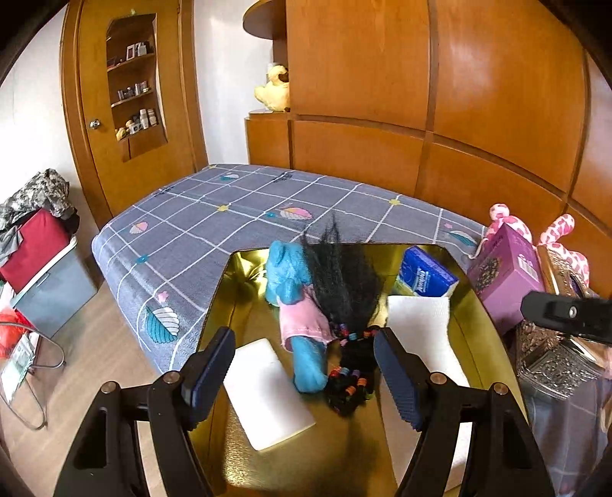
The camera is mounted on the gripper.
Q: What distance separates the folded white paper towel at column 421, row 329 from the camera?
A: 0.201 metres
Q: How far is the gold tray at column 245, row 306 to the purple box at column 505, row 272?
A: 0.303 metres
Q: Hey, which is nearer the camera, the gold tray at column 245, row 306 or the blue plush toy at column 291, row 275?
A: the blue plush toy
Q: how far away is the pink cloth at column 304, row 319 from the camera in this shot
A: 0.194 metres
